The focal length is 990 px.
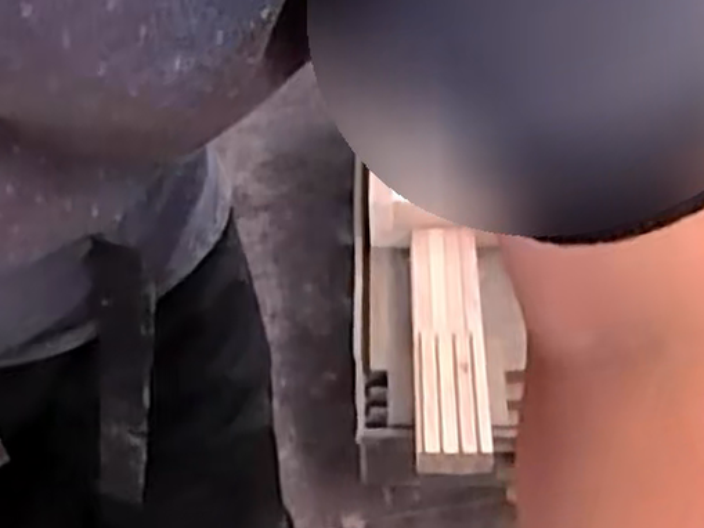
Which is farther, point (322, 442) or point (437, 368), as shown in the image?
point (322, 442)

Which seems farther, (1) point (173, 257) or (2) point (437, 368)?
(2) point (437, 368)

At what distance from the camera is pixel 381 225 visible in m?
1.400

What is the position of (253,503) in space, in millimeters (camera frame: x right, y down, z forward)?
(-72, 177, 731)

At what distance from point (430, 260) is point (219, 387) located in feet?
2.418

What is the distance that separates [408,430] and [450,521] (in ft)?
0.548

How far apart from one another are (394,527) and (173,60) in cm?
111.1

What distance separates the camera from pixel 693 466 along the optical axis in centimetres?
26.7

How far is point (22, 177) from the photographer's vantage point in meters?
0.351

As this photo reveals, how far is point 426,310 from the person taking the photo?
1.299 m

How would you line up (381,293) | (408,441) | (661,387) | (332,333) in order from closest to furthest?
(661,387)
(408,441)
(381,293)
(332,333)

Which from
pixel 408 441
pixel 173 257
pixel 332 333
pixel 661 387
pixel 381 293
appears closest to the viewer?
pixel 661 387

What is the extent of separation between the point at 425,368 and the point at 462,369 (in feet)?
0.164

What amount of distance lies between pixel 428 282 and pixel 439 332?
8.0 centimetres

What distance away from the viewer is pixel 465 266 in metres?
1.324

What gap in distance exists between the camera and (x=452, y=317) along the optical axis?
1276 millimetres

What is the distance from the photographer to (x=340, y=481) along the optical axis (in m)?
1.368

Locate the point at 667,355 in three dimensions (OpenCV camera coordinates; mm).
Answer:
(87, 25, 275)

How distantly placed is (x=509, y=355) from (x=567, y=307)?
1061 mm

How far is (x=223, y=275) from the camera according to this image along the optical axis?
24.60 inches

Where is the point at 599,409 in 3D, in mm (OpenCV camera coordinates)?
(70, 41, 281)

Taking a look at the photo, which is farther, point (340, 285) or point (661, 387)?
point (340, 285)

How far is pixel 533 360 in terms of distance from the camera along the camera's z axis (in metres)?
0.323
